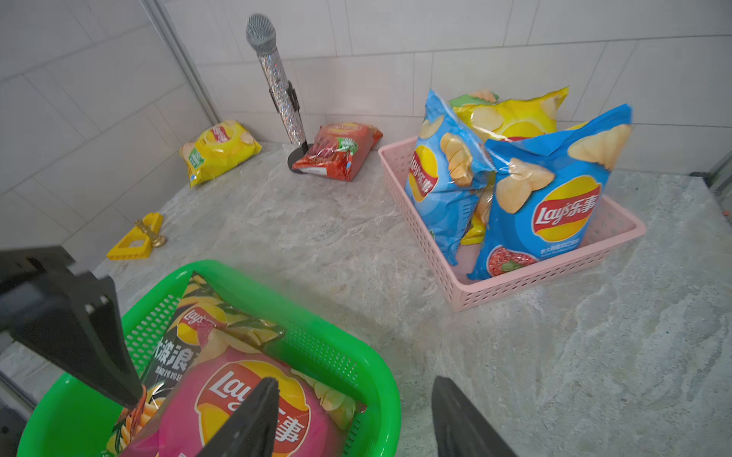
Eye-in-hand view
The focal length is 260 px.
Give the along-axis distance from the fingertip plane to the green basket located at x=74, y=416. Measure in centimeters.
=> Approximately 12.0 centimeters.
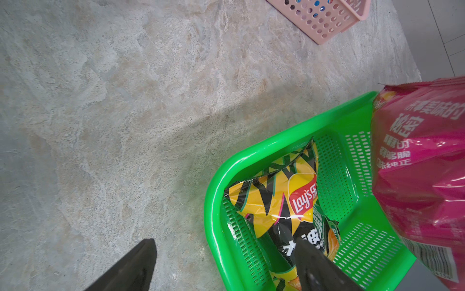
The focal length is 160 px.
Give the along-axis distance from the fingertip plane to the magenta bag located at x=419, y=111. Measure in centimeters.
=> Approximately 8.7 centimeters.
